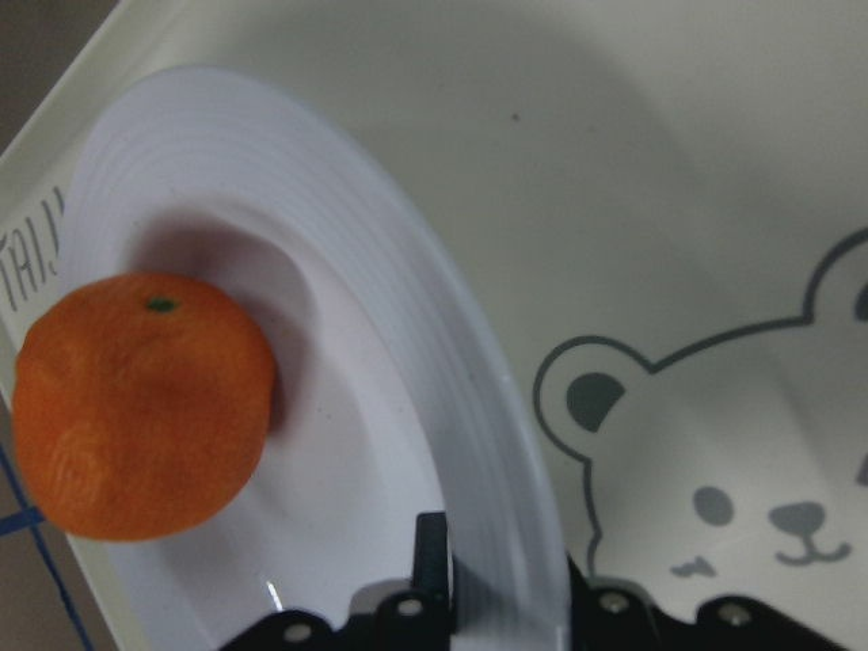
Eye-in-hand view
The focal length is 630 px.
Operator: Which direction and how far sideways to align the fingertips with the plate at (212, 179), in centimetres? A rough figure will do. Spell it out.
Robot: left six centimetres
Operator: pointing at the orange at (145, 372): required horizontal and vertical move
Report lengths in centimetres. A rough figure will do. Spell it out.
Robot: left eight centimetres; up five centimetres
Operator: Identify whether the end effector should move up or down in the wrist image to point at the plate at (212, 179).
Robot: up
